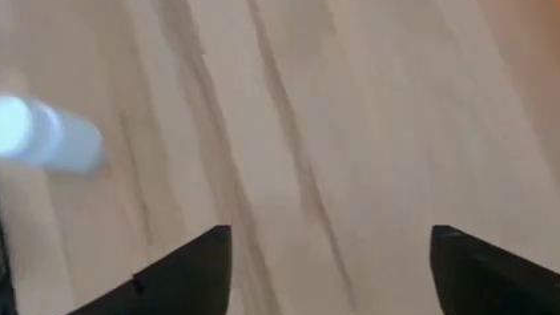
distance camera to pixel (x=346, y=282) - 265 millimetres
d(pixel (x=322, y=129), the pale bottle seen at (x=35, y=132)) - 175 millimetres
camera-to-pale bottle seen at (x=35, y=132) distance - 253 millimetres
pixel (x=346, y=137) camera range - 279 millimetres
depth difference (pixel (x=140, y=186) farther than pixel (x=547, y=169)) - 42 millimetres
